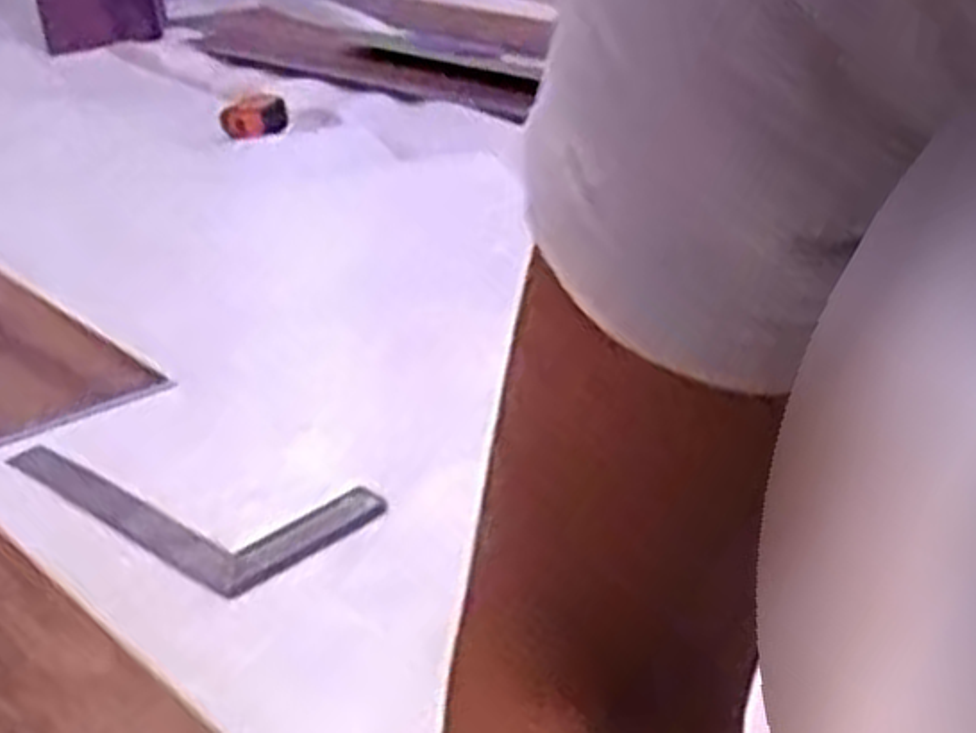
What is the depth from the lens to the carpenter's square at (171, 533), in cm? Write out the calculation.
Edges: (8, 461), (386, 512)
True size parallel to the image plane ≈ 25.6 cm
Apparent size = √((386 - 8)² + (512 - 461)²) = 381 px
Focal length ≈ 1350 px
Distance = focal length · true size / apparent size = 1350 · 25.6 / 381 = 90.7 cm
